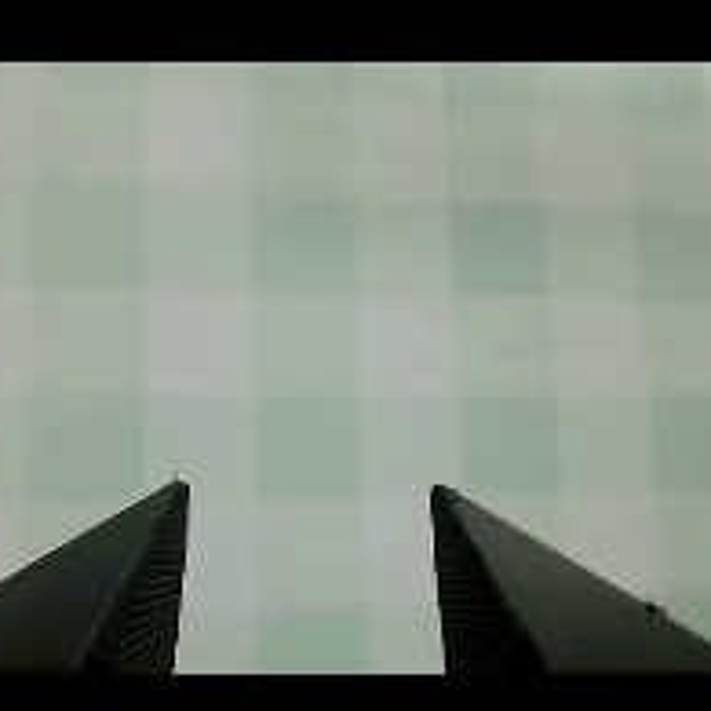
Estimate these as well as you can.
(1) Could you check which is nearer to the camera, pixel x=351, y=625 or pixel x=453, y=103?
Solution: Pixel x=351, y=625 is closer to the camera.
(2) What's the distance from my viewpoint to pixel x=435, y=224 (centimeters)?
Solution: It's about 34.7 centimeters away.
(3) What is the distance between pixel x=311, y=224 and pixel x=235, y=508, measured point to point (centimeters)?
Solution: Around 11.1 centimeters, point to point.
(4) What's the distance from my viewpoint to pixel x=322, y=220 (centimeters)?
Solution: I'd say 33.6 centimeters.
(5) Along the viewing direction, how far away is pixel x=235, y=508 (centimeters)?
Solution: 30.8 centimeters.
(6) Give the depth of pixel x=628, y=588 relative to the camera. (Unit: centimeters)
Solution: 33.6 centimeters.
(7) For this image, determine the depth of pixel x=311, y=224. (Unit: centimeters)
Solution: Around 33.5 centimeters.
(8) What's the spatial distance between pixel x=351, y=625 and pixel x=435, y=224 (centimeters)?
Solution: Around 15.6 centimeters, point to point.
